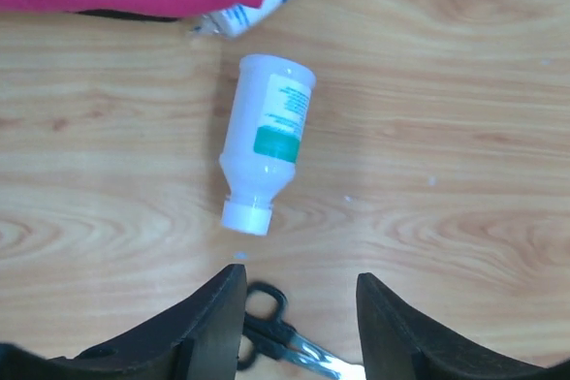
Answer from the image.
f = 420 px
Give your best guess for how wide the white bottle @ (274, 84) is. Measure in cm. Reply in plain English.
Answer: Side to side, the width of the white bottle @ (274, 84) is about 4.2 centimeters.
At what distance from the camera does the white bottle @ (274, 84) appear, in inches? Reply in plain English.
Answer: The white bottle @ (274, 84) is at a depth of 9.1 inches.
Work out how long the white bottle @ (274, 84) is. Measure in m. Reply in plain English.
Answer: The longest side of the white bottle @ (274, 84) is approximately 0.099 meters.
